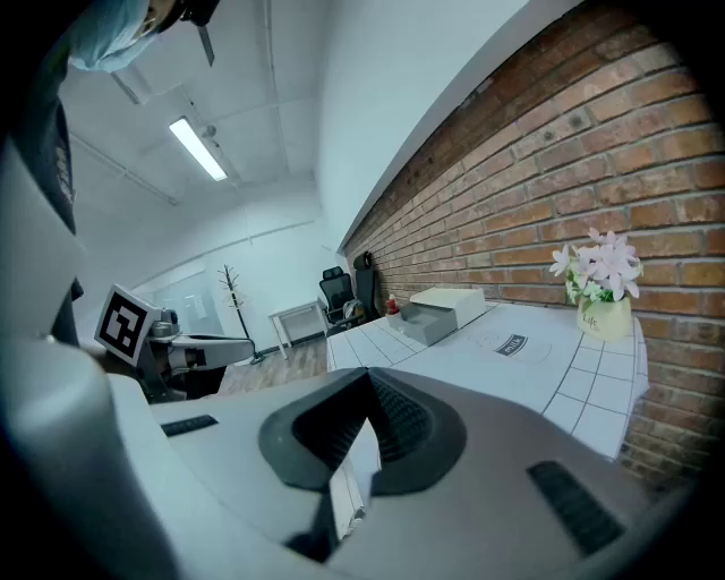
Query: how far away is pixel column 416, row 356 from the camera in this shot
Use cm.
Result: 39.8
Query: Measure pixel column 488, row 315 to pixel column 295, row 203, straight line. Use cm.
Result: 344.7
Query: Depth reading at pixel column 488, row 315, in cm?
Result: 46.7
